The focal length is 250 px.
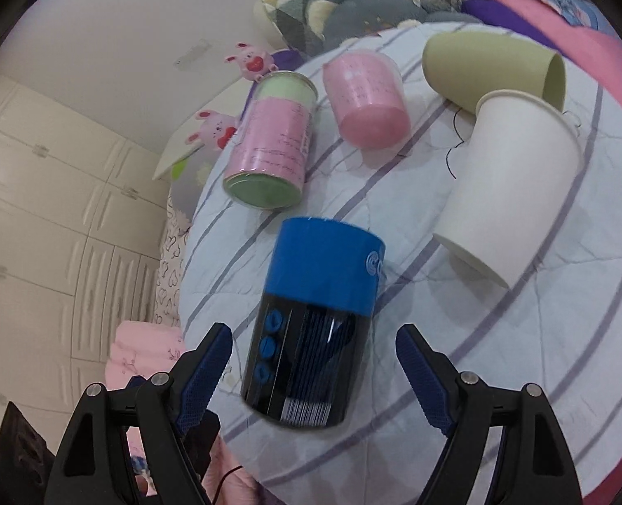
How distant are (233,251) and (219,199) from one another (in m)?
0.09

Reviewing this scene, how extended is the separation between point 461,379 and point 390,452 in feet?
0.30

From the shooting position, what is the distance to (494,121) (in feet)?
0.28

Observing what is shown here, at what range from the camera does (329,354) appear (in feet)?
0.37

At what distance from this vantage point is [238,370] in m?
0.20

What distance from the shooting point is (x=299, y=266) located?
12.1cm

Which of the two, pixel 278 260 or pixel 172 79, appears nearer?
pixel 278 260

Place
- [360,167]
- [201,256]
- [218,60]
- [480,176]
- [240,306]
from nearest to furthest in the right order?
[480,176] < [360,167] < [240,306] < [201,256] < [218,60]

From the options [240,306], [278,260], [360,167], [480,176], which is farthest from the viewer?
[240,306]

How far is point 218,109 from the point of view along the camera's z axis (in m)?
1.05

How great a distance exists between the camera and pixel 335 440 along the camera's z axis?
13.5cm

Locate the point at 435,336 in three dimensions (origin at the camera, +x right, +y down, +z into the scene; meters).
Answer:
(0.072, 0.048, 0.129)

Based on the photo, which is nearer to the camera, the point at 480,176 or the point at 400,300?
the point at 480,176

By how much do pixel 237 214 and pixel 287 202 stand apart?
0.07m

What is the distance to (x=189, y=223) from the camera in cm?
110.5

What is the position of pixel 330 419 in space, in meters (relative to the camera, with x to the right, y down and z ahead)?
(0.010, 0.084, 0.107)

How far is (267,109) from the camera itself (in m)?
0.19

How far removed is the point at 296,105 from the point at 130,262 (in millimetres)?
1718

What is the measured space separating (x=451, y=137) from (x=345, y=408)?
19.5cm

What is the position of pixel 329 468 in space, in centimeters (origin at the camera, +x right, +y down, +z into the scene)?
(1.3, 14.8, 12.8)

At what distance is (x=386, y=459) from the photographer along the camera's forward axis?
11.4 centimetres

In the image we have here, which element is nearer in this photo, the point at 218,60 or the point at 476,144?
the point at 476,144

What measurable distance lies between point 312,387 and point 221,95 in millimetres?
1452
